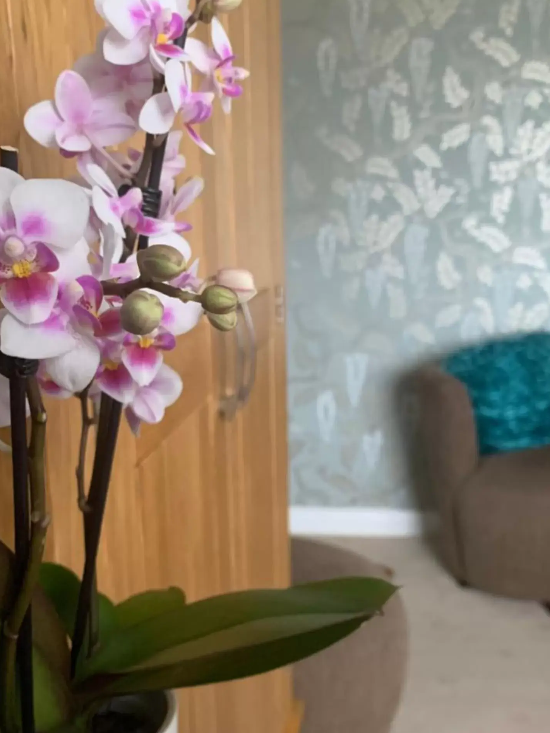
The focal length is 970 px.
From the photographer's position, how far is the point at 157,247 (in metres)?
0.45

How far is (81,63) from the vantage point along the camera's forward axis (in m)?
0.50

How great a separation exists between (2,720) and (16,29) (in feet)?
1.31

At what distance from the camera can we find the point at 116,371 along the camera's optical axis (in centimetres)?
47

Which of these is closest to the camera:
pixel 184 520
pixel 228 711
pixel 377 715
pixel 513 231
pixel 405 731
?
pixel 184 520

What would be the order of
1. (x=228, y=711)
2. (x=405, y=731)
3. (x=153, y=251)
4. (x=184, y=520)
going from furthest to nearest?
(x=405, y=731) > (x=228, y=711) > (x=184, y=520) > (x=153, y=251)

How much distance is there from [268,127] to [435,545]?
7.29 ft

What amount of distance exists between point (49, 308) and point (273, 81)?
1.25 meters

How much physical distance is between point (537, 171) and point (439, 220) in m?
0.37

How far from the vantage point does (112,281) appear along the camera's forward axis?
0.45 metres

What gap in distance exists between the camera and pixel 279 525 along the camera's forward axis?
1.74 metres

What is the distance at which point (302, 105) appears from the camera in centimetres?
337

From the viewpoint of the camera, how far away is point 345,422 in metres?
3.56

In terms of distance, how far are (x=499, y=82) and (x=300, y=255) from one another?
2.90ft

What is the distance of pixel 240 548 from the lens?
1.36 meters

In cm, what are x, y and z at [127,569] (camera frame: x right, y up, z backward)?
(-12, -17, -82)

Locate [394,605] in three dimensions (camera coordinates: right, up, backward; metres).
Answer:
(0.25, -0.51, -2.02)

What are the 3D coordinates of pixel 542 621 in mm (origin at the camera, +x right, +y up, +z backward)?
(799, -763, -2819)

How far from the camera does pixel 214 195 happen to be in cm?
114

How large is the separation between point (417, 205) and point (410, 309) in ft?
1.19

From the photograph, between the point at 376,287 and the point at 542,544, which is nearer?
the point at 542,544

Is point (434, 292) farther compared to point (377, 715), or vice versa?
point (434, 292)
